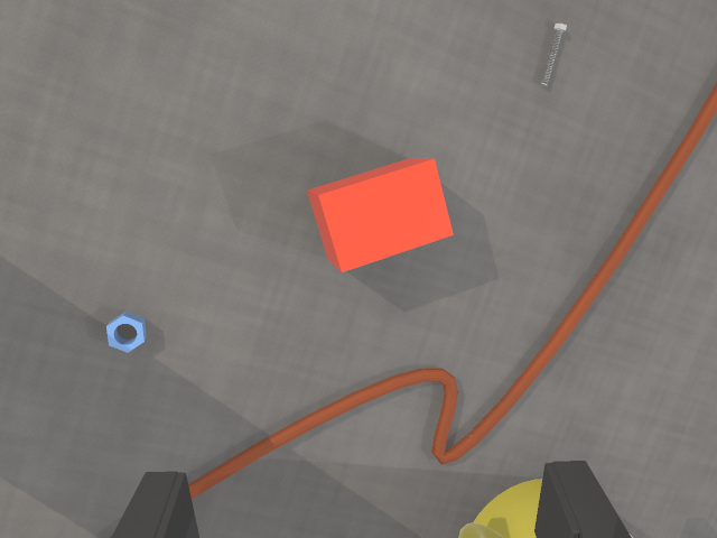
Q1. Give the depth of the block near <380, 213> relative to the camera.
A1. around 21.1 centimeters

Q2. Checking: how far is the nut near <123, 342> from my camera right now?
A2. around 22.5 centimeters

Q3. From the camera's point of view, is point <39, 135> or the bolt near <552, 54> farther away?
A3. the bolt near <552, 54>

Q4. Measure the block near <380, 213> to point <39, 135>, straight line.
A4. around 12.5 centimeters

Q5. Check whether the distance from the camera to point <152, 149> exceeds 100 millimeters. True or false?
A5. true

